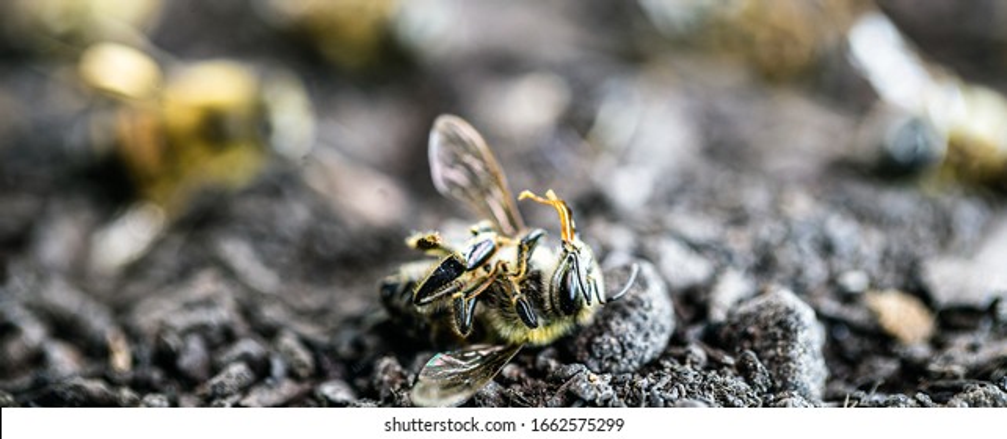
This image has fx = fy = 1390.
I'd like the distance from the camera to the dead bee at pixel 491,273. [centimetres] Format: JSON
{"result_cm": 7.2}
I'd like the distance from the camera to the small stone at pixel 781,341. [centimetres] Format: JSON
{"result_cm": 7.5}
